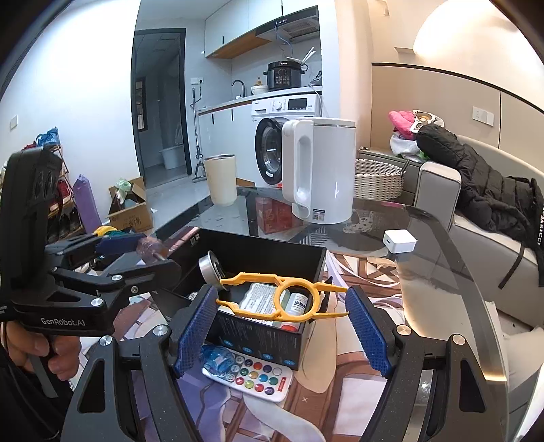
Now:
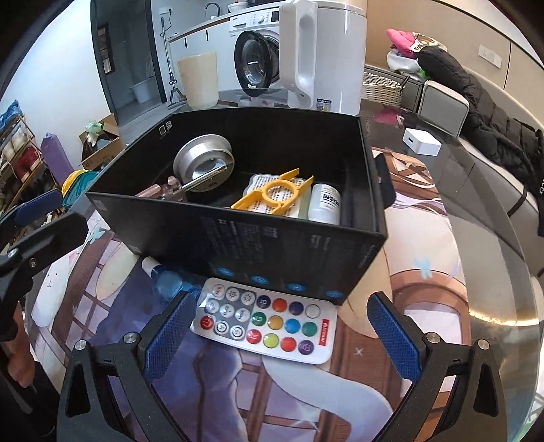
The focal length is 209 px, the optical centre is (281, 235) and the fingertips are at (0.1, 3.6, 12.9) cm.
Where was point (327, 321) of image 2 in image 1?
[285, 378]
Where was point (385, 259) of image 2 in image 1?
[335, 344]
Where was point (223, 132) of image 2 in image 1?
[235, 248]
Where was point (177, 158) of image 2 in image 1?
[203, 266]
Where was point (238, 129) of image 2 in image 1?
[245, 248]
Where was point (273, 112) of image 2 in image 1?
[269, 242]
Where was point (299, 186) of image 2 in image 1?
[281, 295]
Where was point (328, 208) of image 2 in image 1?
[296, 311]
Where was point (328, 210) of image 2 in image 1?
[296, 312]
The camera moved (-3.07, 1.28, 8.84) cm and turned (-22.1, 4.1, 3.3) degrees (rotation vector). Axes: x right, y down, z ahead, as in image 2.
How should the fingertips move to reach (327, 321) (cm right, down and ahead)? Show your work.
In image 1: (285, 378)
Lens distortion: significant, but it mostly cancels in the depth
Corrected for the turn = (285, 378) rotated by (22.1, -4.1, -3.3) degrees = (275, 281)
Shift in x = 275 − 327 = -52 px
Pixels from centre = 275 − 281 = -6 px
Depth = (focal length × move right − pixels from centre × move ahead) / shift = (209 × (-3.07) − (-6) × 8.84) / (-52) = (-641.63 − (-53.04)) / (-52) = -588.59 / (-52) = 11.3 cm
Right of the camera ≈ 2.7 cm
Down from the camera ≈ 5.0 cm
From the fingertips = (right, down, depth) − fingertips = (2.7, 5.0, 11.3) − (0.1, 3.6, 12.9) = (2.6, 1.4, -1.6) cm
Between the fingers? maybe
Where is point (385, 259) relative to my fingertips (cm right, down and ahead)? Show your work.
In image 1: (335, 344)
Lens distortion: significant, but it mostly cancels in the depth
Corrected for the turn = (335, 344) rotated by (22.1, -4.1, -3.3) degrees = (318, 252)
Shift in x = 318 − 385 = -67 px
Pixels from centre = 318 − 281 = 37 px
Depth = (focal length × move right − pixels from centre × move ahead) / shift = (209 × (-3.07) − 37 × 8.84) / (-67) = (-641.63 − 327.08) / (-67) = -968.71 / (-67) = 14.5 cm
Right of the camera ≈ 7.9 cm
Down from the camera ≈ 1.9 cm
From the fingertips = (right, down, depth) − fingertips = (7.9, 1.9, 14.5) − (0.1, 3.6, 12.9) = (7.8, -1.7, 1.6) cm
Between the fingers? no
